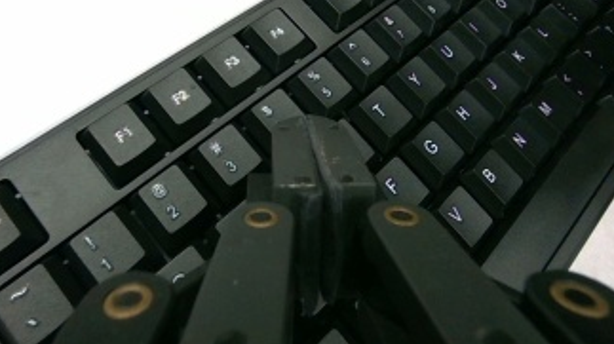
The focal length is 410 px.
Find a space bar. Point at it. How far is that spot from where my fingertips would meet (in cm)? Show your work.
Where the fingertips would meet: at (306, 149), depth ≈ 11.4 cm
Space bar: at (521, 253), depth ≈ 12.2 cm
Ahead = object depth - fingertip depth = 12.2 - 11.4 = 0.8 cm
Right of the fingertips ≈ 6.5 cm
Down from the fingertips ≈ 3.2 cm
Total distance = √(ahead² + right² + down²) = √(0.8² + 6.5² + 3.2²) = 7.3 cm
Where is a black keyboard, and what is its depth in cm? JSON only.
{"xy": [474, 38], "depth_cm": 14.9}
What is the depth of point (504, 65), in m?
0.147
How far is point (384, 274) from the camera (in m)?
0.063
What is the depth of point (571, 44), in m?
0.163
